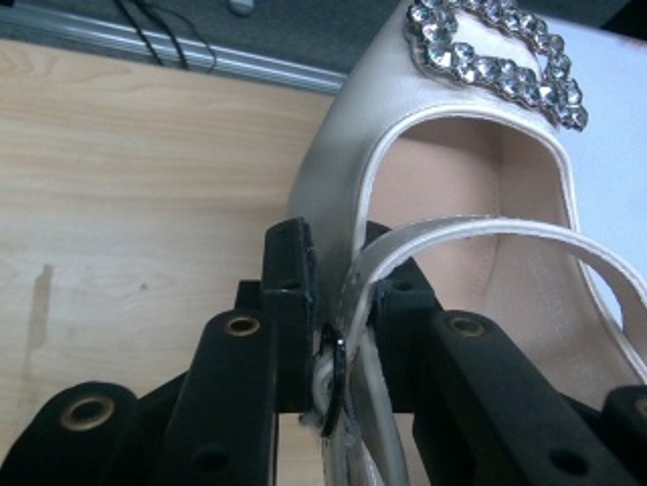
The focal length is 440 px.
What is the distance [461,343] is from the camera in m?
0.068

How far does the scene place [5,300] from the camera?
0.851 ft

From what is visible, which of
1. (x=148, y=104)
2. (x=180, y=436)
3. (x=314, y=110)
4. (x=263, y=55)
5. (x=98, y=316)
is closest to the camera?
(x=180, y=436)

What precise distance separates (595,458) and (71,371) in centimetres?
28.5

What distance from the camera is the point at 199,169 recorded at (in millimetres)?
347

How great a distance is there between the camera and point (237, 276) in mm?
323

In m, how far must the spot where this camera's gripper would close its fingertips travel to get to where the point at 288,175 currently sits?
0.272

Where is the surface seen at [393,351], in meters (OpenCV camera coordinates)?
(0.012, 0.019, 0.079)

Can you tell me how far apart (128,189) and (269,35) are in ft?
3.783

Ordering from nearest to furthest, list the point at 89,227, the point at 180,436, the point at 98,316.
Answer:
the point at 180,436 < the point at 98,316 < the point at 89,227

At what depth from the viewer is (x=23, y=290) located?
0.872 ft

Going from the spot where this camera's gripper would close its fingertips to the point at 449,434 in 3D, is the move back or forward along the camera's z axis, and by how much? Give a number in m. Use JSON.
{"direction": "back", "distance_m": 0.049}

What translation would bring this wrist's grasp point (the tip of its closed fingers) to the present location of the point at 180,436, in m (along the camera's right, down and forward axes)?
(-0.017, 0.015, -0.063)

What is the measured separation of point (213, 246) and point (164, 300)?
5.5 cm

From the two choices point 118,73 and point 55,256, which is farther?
point 118,73

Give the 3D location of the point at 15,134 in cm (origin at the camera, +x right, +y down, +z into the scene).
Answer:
(-22.7, -8.0, 30.3)

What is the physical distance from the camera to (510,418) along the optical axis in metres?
0.055

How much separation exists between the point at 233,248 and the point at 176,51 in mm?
1025

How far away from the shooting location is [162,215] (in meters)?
0.320

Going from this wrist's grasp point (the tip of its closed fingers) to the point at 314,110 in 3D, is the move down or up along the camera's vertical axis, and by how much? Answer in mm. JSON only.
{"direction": "up", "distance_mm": 133}

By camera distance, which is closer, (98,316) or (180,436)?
(180,436)

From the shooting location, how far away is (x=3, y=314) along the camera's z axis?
0.256 meters

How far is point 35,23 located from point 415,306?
4.447ft

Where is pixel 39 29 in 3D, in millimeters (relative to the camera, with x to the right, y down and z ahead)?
(-722, -543, 1050)

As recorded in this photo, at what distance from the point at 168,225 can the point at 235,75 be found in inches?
39.04

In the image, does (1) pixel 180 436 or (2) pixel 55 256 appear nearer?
(1) pixel 180 436

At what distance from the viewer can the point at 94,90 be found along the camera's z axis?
0.341 meters
